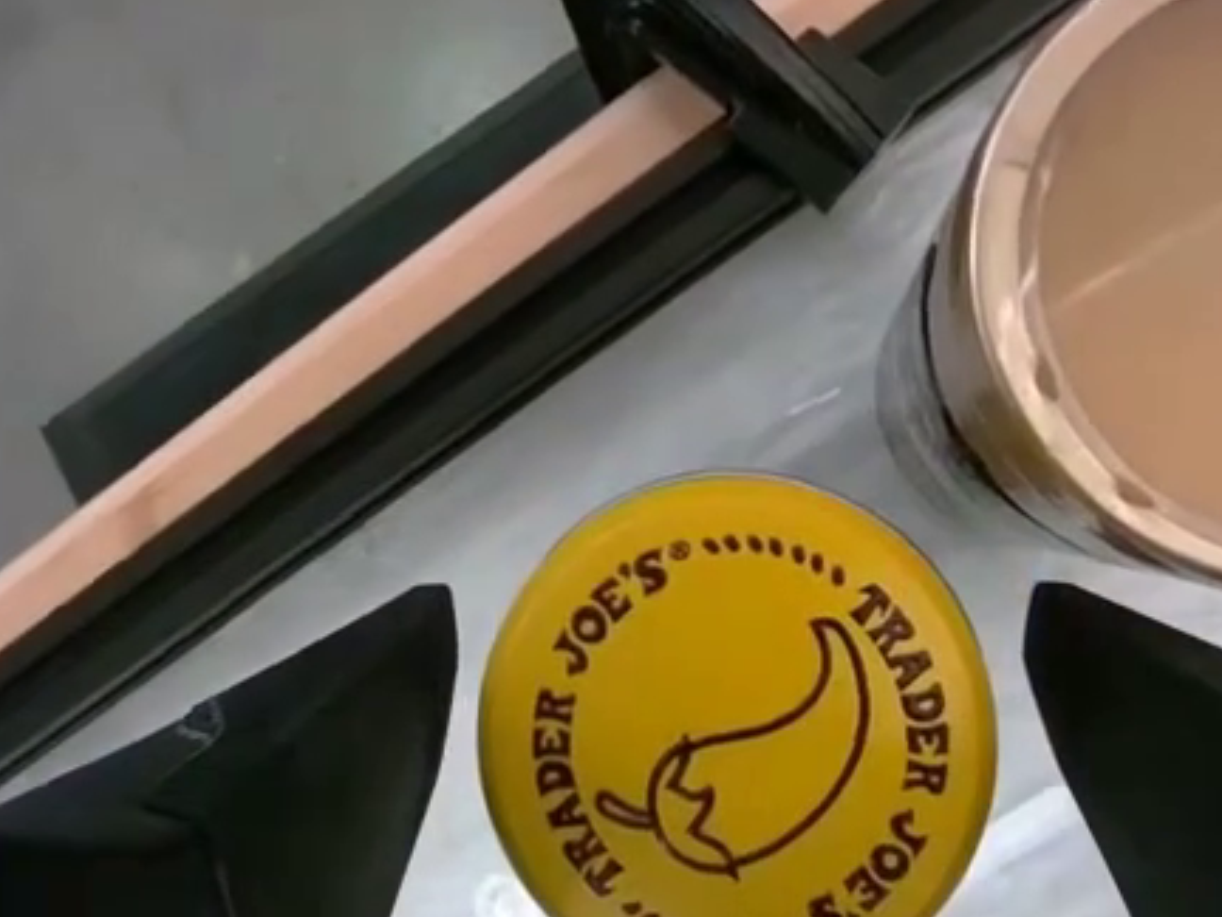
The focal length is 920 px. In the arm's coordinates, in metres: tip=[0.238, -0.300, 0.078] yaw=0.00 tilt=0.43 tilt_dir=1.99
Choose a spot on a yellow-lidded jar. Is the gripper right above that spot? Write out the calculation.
Yellow-lidded jar: at (742, 720)
Where the gripper would land: (764, 636)
Error right in the picture ~ 0.001 m
Error up in the picture ~ -0.003 m
Picture right, in the arm's axes = (cos(yaw), sin(yaw)) = (cos(0.00), sin(0.00)) = (1.000, 0.000)
Picture up, in the arm's axes = (-sin(yaw), cos(yaw)) = (0.000, 1.000)
Move = error right * picture right + error up * picture up = 0.001 * (1.000, 0.000) + (-0.003) * (0.000, 1.000) = (0.001, -0.003) m
Goal = tip + move = (0.238, -0.300) + (0.001, -0.003) = (0.239, -0.303) m
Distance to move = sqrt(0.001**2 + (-0.003)**2) = 0.003 m
Lined up (within 0.02 m)? 0.003 < 0.02, so yes
